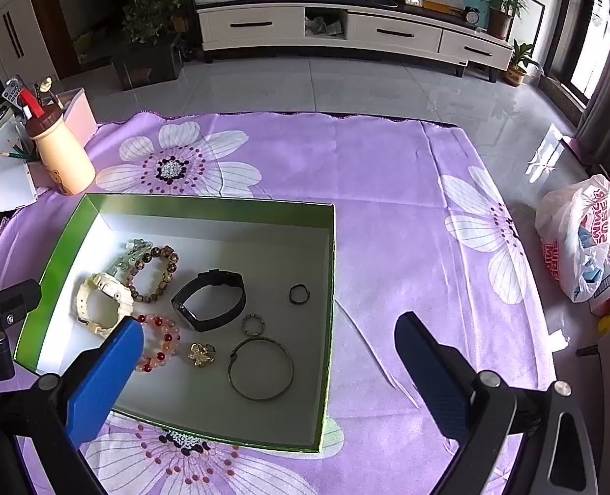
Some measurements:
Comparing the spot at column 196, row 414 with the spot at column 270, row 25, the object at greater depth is the spot at column 270, row 25.
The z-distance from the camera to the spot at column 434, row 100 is 4.6 feet.
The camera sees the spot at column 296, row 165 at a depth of 1.3 feet.
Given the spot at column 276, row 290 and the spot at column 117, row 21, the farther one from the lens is the spot at column 117, row 21.
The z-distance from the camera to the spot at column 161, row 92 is 4.5 feet.
